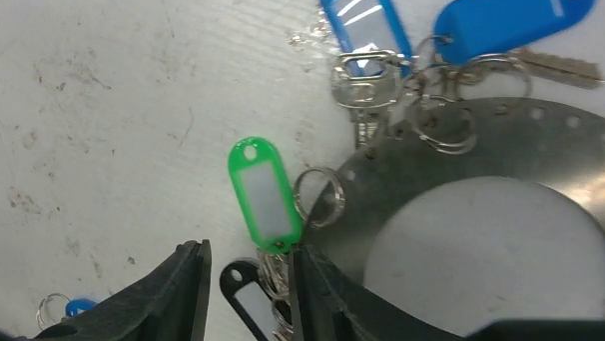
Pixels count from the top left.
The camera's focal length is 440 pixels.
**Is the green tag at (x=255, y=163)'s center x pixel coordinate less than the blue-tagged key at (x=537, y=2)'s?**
yes

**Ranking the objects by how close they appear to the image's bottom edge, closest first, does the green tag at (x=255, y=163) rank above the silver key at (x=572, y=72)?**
yes

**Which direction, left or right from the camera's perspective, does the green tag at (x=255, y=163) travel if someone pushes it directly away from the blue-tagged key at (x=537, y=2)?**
left

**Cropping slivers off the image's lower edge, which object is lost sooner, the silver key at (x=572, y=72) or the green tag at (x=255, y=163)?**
the green tag

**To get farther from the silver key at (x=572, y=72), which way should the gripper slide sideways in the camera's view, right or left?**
left

